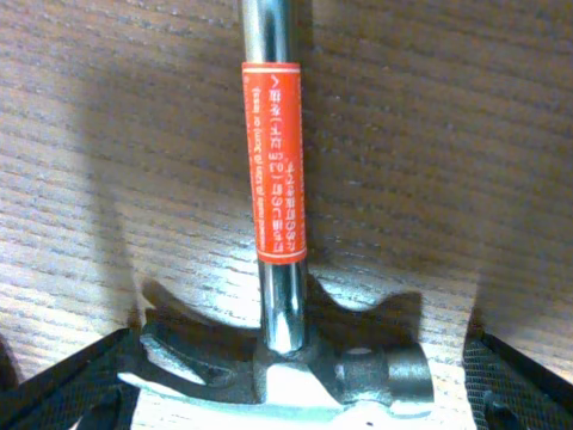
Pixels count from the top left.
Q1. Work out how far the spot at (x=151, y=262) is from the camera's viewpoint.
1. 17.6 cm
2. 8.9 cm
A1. 2.

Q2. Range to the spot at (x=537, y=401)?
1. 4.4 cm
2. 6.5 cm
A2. 2.

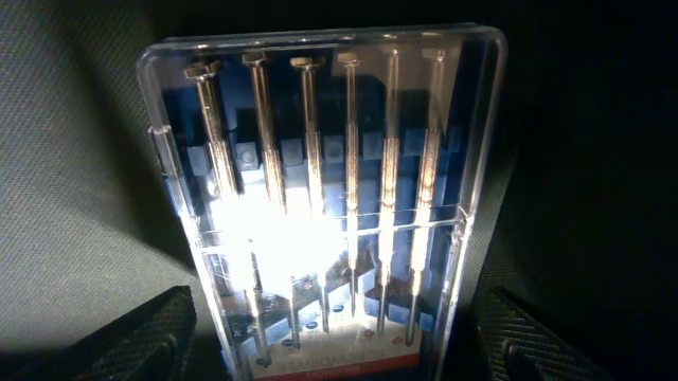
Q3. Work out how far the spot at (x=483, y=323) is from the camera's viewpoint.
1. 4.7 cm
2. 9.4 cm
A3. 2.

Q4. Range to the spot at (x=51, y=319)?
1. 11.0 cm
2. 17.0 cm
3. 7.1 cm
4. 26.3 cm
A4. 1.

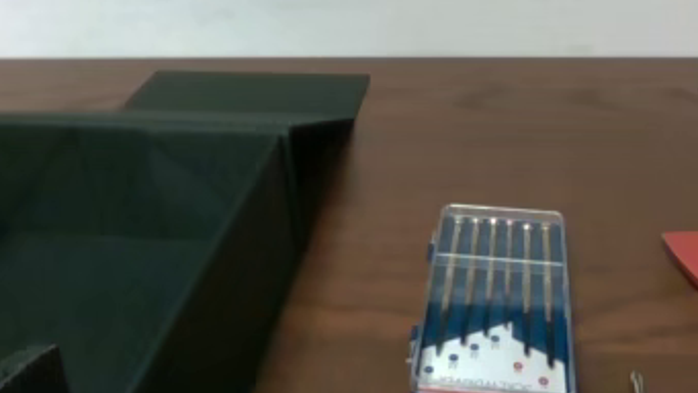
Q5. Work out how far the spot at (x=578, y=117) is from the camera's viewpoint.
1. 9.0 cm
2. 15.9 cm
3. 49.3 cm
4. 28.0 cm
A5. 3.

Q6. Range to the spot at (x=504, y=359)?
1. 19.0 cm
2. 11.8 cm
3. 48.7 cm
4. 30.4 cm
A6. 4.

